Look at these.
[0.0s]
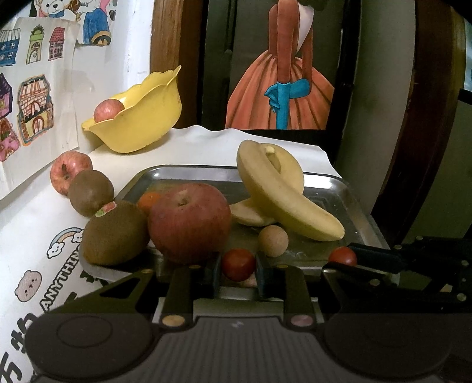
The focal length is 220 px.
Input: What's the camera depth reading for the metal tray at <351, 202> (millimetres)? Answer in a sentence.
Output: The depth is 259 mm.
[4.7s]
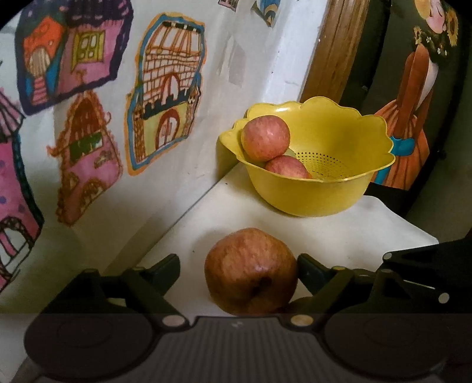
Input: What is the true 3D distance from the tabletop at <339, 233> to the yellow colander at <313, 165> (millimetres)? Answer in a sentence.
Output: The distance is about 126 mm.
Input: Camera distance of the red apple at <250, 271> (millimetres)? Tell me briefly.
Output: 124 mm or so.
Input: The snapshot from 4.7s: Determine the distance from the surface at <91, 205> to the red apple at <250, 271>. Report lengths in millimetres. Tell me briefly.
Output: About 96 mm.
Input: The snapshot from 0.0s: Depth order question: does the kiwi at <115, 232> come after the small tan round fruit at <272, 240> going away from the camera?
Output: No
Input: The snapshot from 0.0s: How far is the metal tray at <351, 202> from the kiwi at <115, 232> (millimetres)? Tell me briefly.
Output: Best guess: 267 mm.
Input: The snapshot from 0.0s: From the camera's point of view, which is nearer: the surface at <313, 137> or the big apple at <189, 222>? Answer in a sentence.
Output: The nearer one is the big apple at <189, 222>.
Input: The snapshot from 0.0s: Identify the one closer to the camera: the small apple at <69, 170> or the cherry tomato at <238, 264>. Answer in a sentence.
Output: It looks like the cherry tomato is nearer.
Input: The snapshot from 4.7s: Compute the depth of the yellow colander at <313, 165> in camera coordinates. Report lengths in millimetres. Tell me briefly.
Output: Roughly 345 mm.
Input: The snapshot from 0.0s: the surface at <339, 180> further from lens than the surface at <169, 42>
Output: No
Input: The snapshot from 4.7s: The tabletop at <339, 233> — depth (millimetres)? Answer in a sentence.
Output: It's roughly 277 mm from the lens.
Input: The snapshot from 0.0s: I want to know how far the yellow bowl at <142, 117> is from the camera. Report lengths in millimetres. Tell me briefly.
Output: Maybe 302 mm.
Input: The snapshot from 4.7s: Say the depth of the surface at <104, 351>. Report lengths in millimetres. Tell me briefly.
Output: Somewhere near 38 mm.
